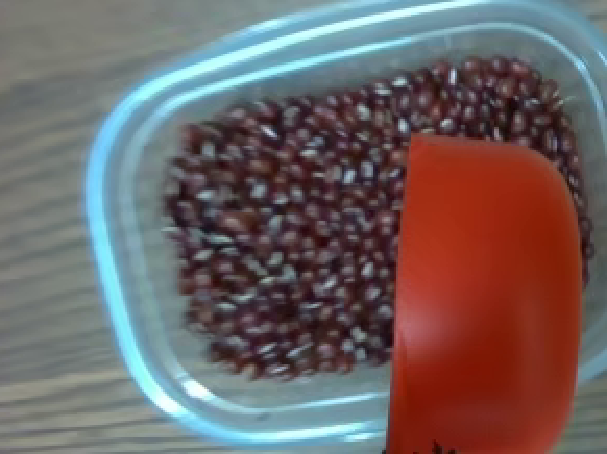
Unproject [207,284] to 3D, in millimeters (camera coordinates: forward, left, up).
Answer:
(228, 30, -19)

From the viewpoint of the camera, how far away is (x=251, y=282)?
227 mm

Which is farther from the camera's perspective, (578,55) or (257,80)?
(257,80)

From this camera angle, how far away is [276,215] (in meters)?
0.23

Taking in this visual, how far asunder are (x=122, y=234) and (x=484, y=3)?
121 millimetres

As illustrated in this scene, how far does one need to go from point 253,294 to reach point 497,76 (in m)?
0.11

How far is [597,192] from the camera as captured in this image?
0.632 ft

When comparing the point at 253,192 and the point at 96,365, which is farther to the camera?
the point at 96,365

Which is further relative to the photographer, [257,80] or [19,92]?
[19,92]

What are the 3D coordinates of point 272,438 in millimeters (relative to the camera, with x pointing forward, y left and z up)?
(196, 8, -61)

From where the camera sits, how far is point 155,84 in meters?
0.20

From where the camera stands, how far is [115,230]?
20.6cm

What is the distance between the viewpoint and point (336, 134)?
22.2 cm

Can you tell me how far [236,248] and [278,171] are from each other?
0.03 meters

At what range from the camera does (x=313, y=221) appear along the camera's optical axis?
0.22 meters

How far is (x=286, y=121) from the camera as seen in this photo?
0.22 meters

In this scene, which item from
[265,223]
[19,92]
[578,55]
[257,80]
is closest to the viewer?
[578,55]

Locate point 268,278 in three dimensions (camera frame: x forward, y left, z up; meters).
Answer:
(0.226, 0.011, -0.017)

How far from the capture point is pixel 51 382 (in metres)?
0.29

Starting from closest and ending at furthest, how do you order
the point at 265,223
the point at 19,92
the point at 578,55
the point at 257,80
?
the point at 578,55 → the point at 257,80 → the point at 265,223 → the point at 19,92

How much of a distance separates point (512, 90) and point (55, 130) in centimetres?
17.9

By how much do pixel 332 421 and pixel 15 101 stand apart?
185 mm
